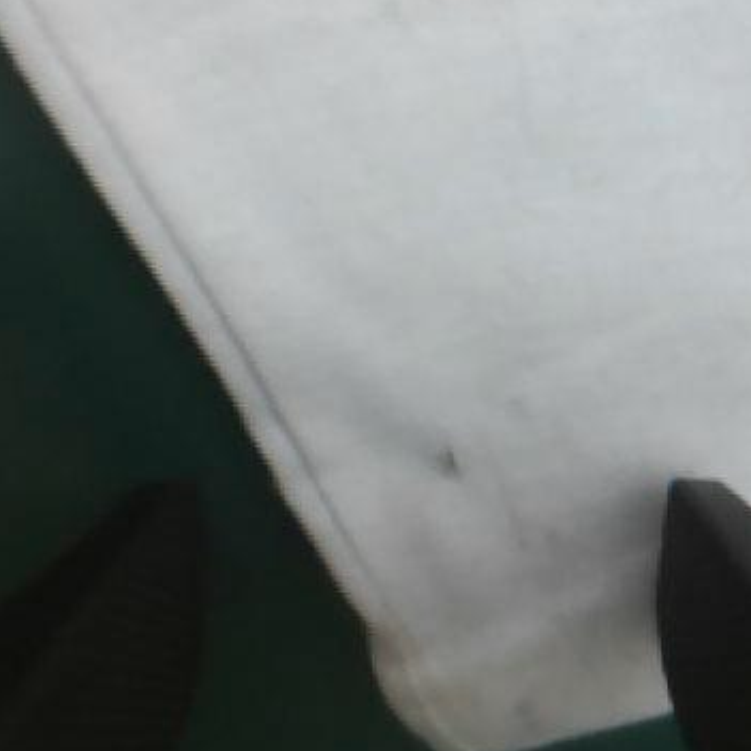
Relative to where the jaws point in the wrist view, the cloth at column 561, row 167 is 4 centimetres up.
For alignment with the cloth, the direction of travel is right.
